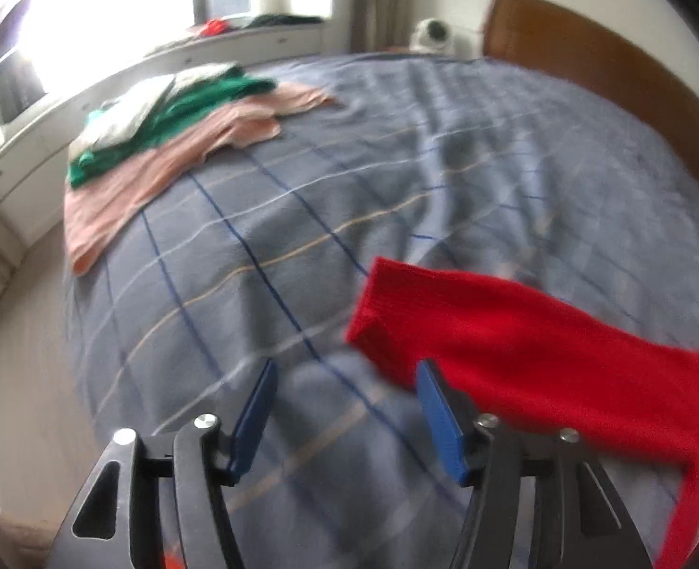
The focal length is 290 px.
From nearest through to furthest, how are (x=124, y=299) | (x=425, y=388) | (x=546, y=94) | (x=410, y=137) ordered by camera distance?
(x=425, y=388) → (x=124, y=299) → (x=410, y=137) → (x=546, y=94)

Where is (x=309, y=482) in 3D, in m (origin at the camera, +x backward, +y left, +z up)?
(-0.104, 0.017, -0.085)

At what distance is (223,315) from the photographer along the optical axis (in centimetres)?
14.7

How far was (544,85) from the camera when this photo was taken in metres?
0.83

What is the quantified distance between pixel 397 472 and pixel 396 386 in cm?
4.2

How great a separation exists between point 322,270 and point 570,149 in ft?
1.83

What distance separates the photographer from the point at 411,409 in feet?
0.42

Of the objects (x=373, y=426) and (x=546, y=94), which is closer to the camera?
(x=373, y=426)

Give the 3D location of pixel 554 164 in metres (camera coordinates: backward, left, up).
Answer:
(-0.317, -0.297, 0.174)

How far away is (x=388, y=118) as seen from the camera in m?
0.32

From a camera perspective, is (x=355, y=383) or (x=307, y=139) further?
(x=307, y=139)

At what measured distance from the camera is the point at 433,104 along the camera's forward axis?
37.2 cm

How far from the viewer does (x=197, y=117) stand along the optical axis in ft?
0.86

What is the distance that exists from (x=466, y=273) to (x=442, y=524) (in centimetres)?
14.1

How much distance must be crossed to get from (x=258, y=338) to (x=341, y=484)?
0.269ft

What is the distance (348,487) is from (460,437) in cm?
6.7

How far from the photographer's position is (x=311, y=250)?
0.18 meters

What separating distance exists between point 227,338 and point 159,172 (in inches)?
7.88

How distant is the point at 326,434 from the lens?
0.12 metres

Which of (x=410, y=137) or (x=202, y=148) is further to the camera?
(x=410, y=137)

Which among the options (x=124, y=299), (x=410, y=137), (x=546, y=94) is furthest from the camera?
(x=546, y=94)

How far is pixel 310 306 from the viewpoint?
0.519ft

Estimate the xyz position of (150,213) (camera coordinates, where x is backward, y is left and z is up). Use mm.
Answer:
(-199, 168, 60)
